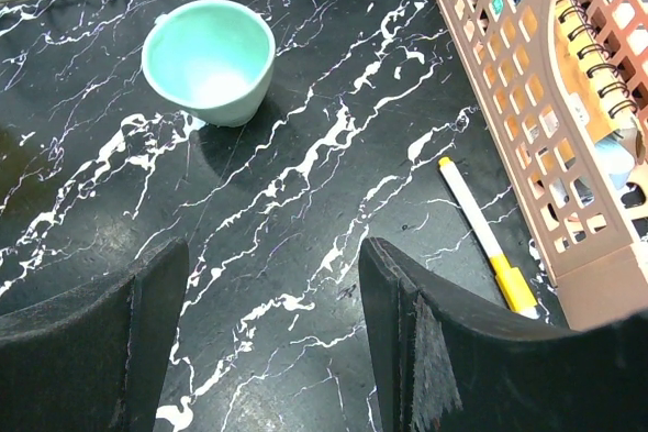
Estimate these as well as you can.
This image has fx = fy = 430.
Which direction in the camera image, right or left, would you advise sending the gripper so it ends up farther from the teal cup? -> right
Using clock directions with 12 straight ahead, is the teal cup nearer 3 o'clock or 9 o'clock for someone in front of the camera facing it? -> 3 o'clock
